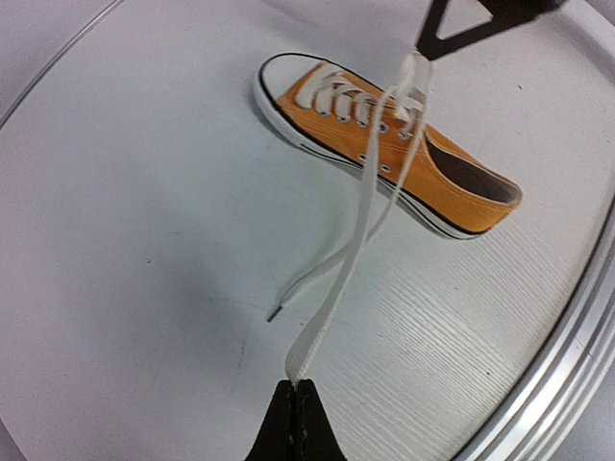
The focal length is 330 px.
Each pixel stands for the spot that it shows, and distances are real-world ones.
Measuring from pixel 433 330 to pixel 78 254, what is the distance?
0.353 meters

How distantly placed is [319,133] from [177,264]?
16.9cm

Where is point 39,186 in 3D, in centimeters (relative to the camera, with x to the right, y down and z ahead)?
(-32.0, -4.7, 31.5)

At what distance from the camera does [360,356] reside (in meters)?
0.251

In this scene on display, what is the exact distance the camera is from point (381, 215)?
0.275 m

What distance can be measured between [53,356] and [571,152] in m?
0.618

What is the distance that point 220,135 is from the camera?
0.304 metres

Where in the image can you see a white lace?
(354, 245)

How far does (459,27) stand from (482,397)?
15.95 inches

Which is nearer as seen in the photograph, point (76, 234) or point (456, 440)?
point (456, 440)

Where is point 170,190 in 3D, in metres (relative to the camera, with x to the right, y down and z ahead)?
(-0.123, -0.032, 0.295)

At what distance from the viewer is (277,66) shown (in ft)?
0.875

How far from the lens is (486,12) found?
1.055 ft

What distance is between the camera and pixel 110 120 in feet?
1.060

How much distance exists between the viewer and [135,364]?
10.32 inches

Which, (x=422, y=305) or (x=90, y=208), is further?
(x=90, y=208)

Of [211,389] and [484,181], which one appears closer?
[484,181]

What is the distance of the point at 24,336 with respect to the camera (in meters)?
0.275
